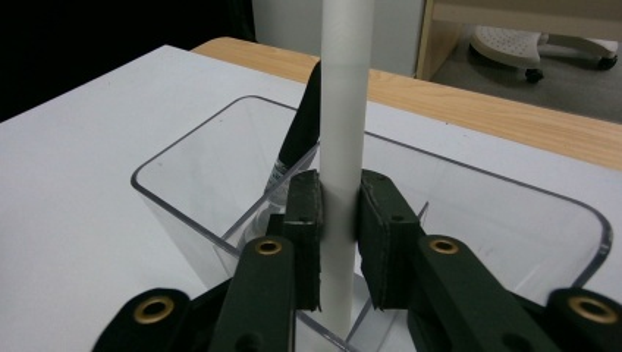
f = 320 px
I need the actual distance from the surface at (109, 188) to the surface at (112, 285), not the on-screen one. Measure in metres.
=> 0.095
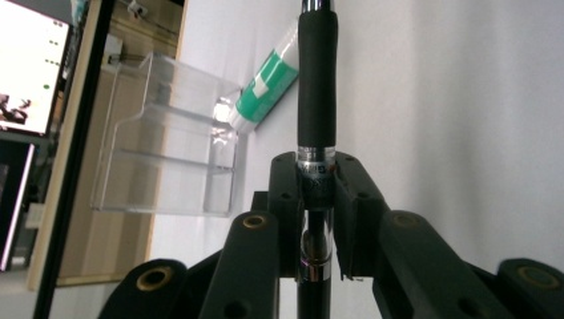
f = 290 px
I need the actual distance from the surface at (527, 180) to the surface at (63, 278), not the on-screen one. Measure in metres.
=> 1.503
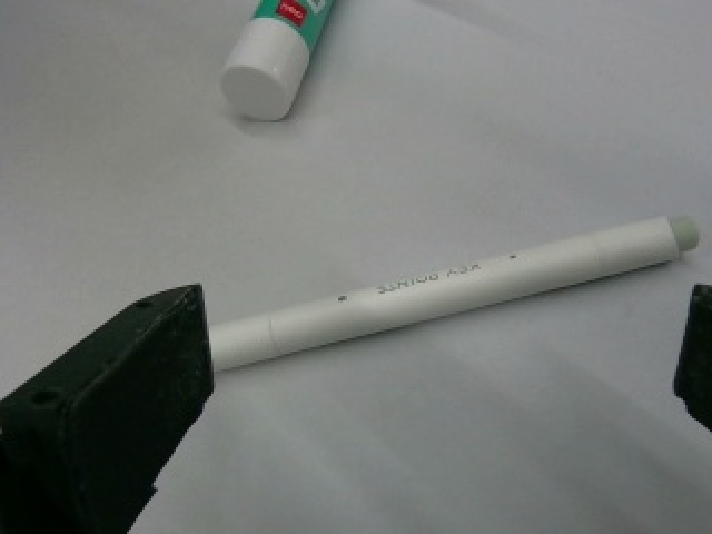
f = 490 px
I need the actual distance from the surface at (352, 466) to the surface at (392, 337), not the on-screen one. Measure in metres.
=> 0.035
